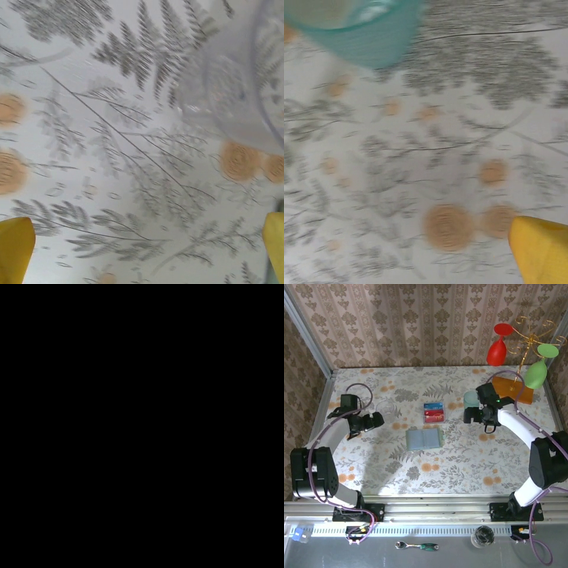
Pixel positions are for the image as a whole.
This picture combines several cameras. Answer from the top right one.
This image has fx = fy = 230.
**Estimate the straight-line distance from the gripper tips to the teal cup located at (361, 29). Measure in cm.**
15.6 cm

